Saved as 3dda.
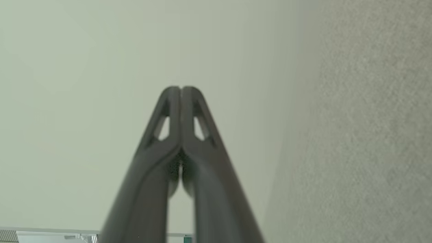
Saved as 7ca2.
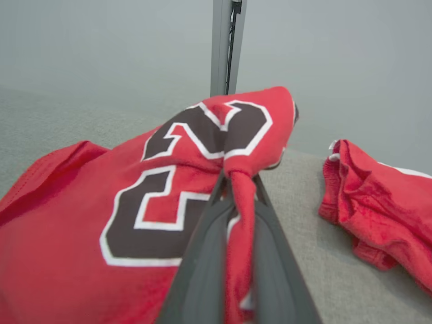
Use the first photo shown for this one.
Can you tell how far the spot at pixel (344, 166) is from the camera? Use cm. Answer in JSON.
{"value_cm": 30.6}
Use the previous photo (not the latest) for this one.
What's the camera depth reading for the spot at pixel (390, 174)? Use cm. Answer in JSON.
{"value_cm": 24.0}
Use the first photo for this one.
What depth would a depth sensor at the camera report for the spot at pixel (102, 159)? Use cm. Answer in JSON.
{"value_cm": 101.3}
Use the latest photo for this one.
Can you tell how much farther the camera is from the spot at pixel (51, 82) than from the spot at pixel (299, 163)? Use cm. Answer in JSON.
{"value_cm": 44.6}
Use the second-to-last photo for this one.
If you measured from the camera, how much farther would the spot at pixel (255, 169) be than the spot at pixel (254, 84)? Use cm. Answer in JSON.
{"value_cm": 22.4}
